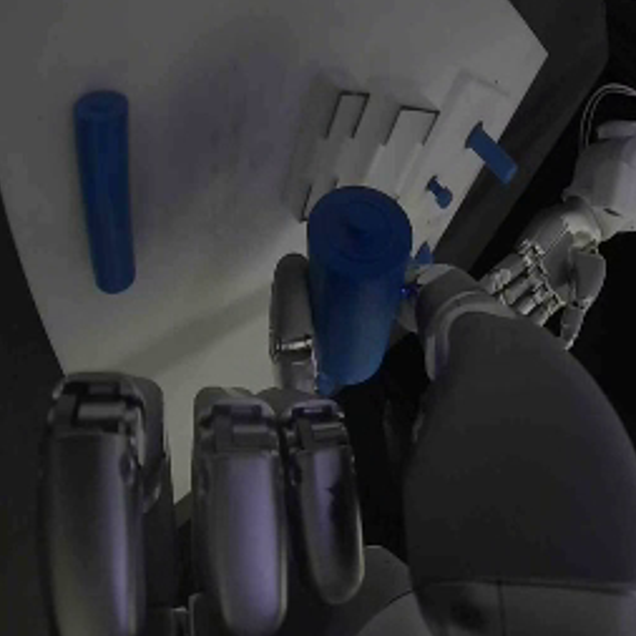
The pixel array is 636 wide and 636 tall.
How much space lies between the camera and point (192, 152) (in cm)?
10.6

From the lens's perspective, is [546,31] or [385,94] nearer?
[385,94]

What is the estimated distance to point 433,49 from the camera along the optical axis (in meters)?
0.15

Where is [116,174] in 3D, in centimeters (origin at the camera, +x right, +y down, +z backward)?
(-5.2, -3.0, -7.8)

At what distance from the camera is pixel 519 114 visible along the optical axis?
30.4cm

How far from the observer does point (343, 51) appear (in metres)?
0.12

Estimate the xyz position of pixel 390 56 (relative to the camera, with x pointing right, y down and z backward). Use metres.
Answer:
(0.030, -0.096, -0.136)

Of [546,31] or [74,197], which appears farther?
[546,31]

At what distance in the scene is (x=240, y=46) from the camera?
0.303 feet

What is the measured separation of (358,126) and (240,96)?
0.186 ft

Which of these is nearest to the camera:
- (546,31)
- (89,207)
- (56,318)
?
(89,207)

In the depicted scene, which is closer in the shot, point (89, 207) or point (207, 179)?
point (89, 207)

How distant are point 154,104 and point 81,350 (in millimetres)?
83

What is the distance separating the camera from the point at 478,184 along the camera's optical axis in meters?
0.36

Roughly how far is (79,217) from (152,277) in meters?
0.04

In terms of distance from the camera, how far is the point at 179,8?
2.88 inches

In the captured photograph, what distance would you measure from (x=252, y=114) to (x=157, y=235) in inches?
1.90

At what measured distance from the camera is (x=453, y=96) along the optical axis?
191 mm

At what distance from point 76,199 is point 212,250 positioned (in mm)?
64

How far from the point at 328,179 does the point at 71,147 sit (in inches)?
4.19

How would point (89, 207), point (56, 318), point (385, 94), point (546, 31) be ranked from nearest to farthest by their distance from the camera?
point (89, 207) → point (56, 318) → point (385, 94) → point (546, 31)

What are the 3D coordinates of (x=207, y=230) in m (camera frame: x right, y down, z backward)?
(-0.045, -0.029, -0.135)

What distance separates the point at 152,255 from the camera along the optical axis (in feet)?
0.40
